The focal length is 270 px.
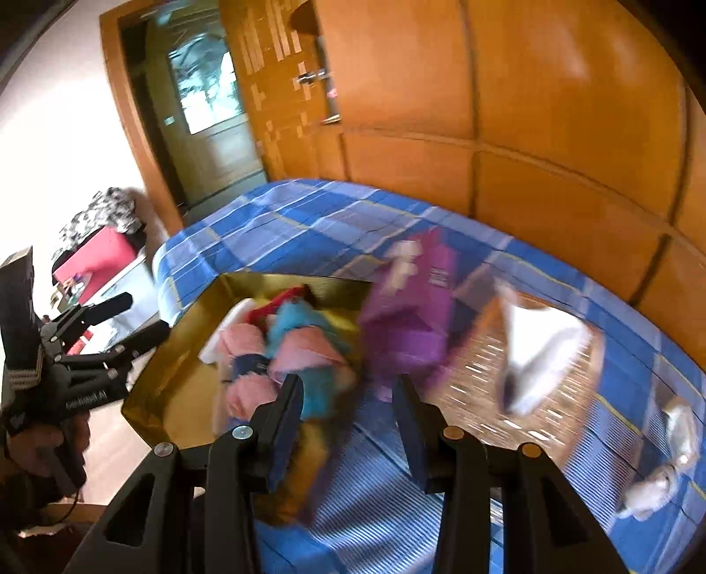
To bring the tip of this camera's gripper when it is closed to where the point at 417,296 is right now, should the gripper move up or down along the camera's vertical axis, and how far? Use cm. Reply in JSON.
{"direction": "up", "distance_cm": 4.4}

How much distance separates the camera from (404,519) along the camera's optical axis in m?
0.179

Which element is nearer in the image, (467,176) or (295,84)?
(467,176)

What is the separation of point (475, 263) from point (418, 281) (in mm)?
268

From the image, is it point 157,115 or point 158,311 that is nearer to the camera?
point 158,311

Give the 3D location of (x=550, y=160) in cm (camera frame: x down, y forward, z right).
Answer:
(-24.2, 30.1, 33.4)

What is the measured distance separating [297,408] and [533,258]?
0.463m

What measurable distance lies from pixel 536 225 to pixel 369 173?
1.453ft

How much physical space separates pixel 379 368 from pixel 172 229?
6.137 ft

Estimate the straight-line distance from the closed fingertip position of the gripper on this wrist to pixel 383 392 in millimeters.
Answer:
136

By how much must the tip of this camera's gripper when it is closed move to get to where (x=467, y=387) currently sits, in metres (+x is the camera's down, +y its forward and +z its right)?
(0.016, 0.034, 0.079)

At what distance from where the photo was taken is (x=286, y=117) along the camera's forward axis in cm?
129.8

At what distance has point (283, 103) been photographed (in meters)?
1.229

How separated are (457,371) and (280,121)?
175.6cm

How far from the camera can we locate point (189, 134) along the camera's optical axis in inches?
96.43

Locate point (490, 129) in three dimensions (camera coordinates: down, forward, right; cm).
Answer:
(-31.6, 35.2, 25.4)

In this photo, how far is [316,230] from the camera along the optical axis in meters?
0.554

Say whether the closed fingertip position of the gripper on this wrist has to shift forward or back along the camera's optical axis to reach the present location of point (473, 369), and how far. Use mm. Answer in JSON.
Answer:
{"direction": "forward", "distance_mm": 42}

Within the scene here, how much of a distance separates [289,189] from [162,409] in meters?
0.705

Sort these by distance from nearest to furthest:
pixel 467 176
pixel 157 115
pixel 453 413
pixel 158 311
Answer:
pixel 453 413, pixel 467 176, pixel 158 311, pixel 157 115

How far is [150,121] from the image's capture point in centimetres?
199.4

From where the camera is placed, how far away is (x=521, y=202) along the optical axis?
1.293ft

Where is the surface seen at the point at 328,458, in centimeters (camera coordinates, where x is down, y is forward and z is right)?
(11.8, 19.0, -1.5)

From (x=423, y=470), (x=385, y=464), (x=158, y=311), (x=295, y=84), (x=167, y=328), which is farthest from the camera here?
(x=158, y=311)

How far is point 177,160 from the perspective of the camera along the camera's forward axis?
2519 millimetres

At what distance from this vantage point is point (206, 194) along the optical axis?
9.862 ft
